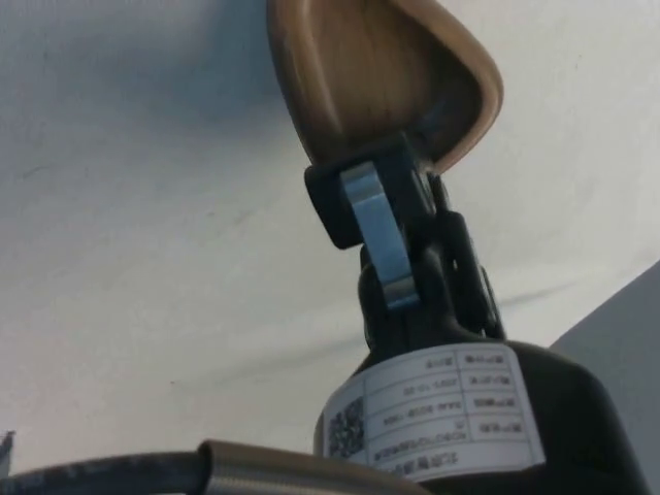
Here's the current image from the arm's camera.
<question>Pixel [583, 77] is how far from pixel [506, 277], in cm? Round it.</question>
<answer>18</answer>
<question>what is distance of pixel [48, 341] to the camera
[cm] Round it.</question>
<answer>35</answer>
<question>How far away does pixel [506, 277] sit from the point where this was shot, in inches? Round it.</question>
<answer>19</answer>
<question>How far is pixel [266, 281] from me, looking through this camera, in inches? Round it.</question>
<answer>15</answer>
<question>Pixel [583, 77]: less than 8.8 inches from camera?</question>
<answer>no</answer>
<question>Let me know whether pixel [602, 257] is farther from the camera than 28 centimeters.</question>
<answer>yes</answer>
